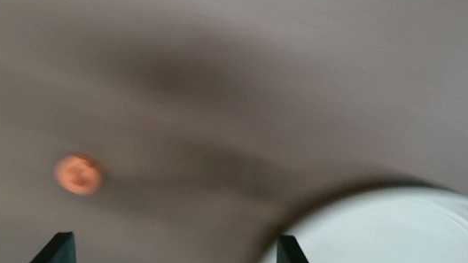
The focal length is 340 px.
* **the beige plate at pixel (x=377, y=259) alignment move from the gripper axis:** 13.5 cm right, 4.9 cm down.
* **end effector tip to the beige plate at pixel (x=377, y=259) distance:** 15.9 cm.
